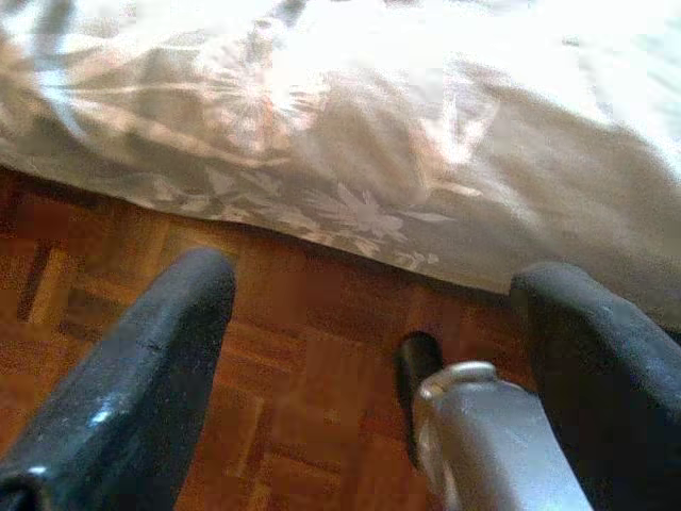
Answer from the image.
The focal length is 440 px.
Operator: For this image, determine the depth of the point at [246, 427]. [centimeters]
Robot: roughly 66.0 cm
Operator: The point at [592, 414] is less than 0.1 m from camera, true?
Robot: yes
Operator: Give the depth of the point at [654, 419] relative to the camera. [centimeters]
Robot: roughly 6.0 cm
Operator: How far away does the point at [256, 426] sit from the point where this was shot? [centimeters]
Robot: roughly 66.0 cm
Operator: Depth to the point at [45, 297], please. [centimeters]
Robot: roughly 68.8 cm
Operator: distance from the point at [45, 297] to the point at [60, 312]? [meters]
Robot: roughly 0.035 m
